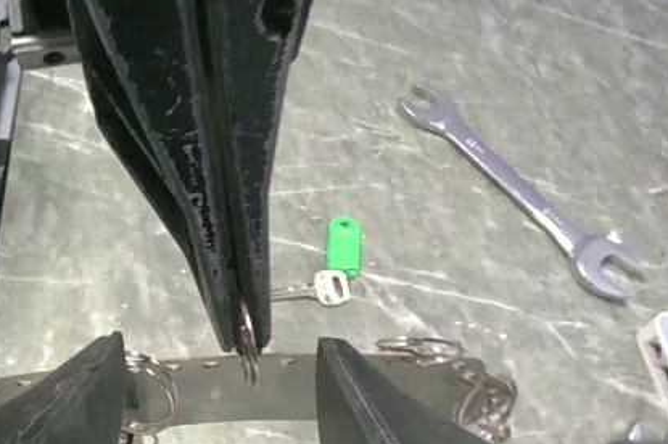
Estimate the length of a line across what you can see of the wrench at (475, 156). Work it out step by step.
Real size ≈ 19.6 cm
Edges: (405, 96), (604, 267)
Apparent size = √((604 - 405)² + (267 - 96)²) = 262 px
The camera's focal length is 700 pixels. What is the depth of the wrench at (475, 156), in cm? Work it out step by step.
Distance = focal length · real size / apparent size = 700 · 19.6 / 262 = 52.4 cm
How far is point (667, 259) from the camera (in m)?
0.504
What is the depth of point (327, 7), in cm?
61.6
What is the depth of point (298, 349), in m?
0.424
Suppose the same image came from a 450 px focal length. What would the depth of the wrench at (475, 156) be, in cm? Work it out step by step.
Distance = focal length · real size / apparent size = 450 · 19.6 / 262 = 33.7 cm
